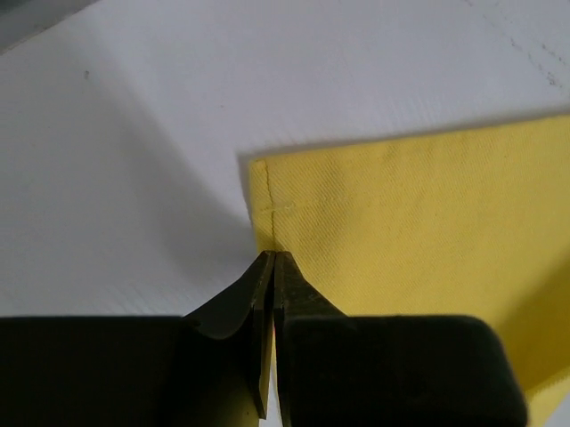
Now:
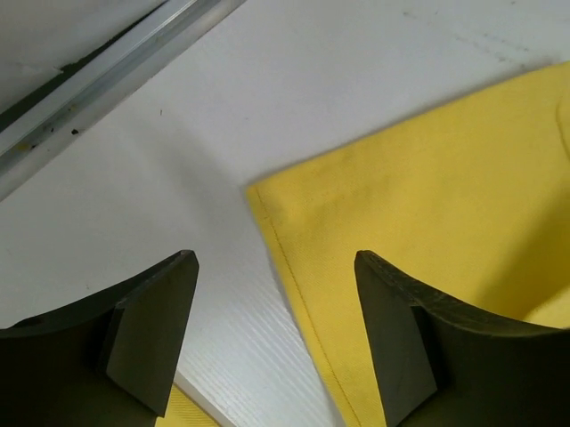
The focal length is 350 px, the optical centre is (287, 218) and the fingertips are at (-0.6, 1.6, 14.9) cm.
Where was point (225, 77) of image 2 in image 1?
[199, 36]
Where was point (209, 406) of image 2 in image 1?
out of view
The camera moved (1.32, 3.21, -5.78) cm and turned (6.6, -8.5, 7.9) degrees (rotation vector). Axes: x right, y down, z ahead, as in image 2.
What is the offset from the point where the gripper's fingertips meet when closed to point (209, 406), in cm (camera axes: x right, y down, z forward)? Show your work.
In image 1: out of view, so can't triangulate
Depth ≈ 21.0 cm
Right of the camera ≈ -4.7 cm
Down from the camera ≈ 11.5 cm
From the fingertips = (right, down, depth) - fingertips = (-4.7, 11.5, 21.0) - (-0.6, 1.6, 14.9) = (-4.1, 9.9, 6.1) cm
Is that point where the fingertips would close? no
